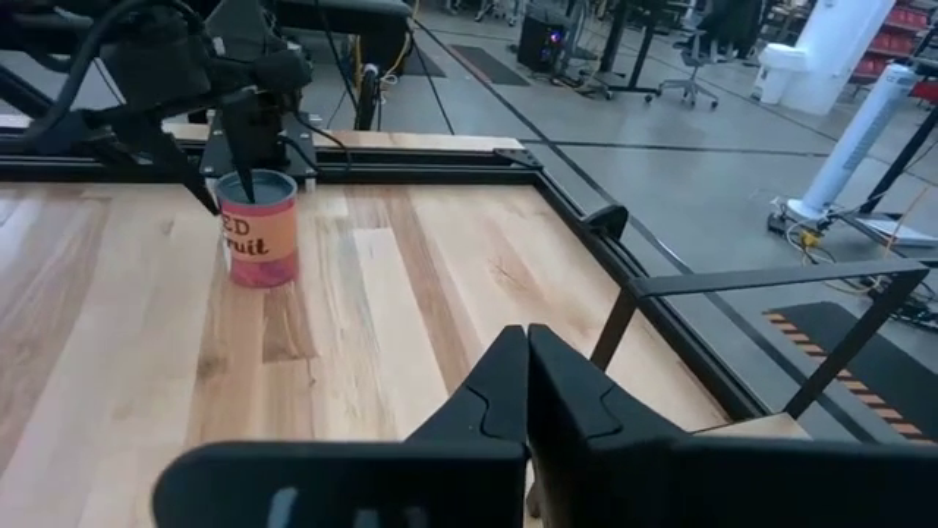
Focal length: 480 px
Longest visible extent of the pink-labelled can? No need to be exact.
roughly 10 centimetres
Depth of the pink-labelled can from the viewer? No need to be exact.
roughly 39 centimetres
